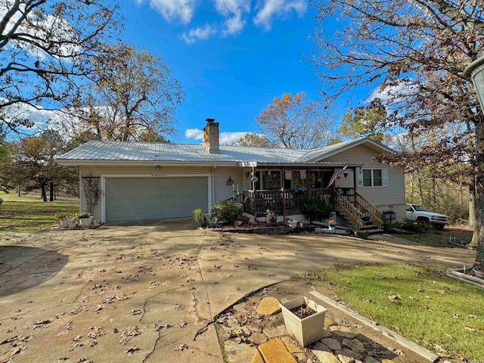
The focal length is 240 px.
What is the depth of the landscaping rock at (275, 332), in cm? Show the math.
Opposite edges: (264, 334), (286, 329)
True size ≈ 24.4 cm
Size in the image = √((286 - 264)² + (334 - 329)²) = 23 px
Distance = focal length · true size / size in the image = 240 · 24.4 / 23 = 254.6 cm
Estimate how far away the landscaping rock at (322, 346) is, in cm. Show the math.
Opposite edges: (311, 348), (331, 350)
True size ≈ 20.0 cm
Size in the image = √((331 - 311)² + (350 - 348)²) = 20 px
Distance = focal length · true size / size in the image = 240 · 20.0 / 20 = 240.0 cm
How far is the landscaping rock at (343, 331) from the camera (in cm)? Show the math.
Opposite edges: (329, 328), (354, 333)
True size ≈ 28.8 cm
Size in the image = √((354 - 329)² + (333 - 328)²) = 25 px
Distance = focal length · true size / size in the image = 240 · 28.8 / 25 = 276.5 cm
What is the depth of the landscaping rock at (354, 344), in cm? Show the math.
Opposite edges: (342, 339), (365, 349)
True size ≈ 25.3 cm
Size in the image = √((365 - 342)² + (349 - 339)²) = 25 px
Distance = focal length · true size / size in the image = 240 · 25.3 / 25 = 242.9 cm
